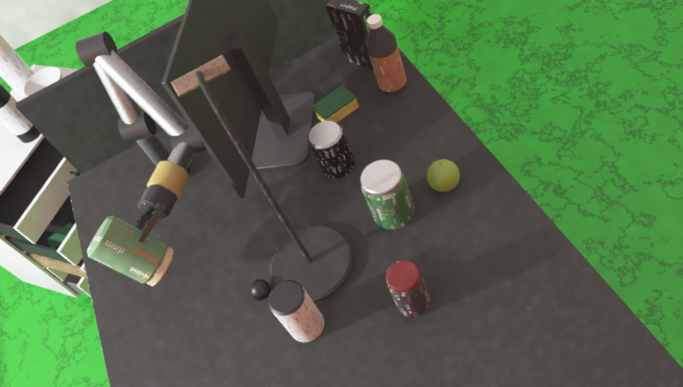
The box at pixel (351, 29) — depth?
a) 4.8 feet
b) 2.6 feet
a
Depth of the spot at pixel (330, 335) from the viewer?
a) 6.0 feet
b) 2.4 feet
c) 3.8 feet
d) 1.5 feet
c
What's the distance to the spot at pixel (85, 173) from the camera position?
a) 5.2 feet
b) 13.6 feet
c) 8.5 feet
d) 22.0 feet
a
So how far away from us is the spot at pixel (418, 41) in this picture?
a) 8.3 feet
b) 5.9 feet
a
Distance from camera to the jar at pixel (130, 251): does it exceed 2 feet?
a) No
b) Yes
b
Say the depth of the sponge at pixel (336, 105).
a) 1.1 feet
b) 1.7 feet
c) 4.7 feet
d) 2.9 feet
c
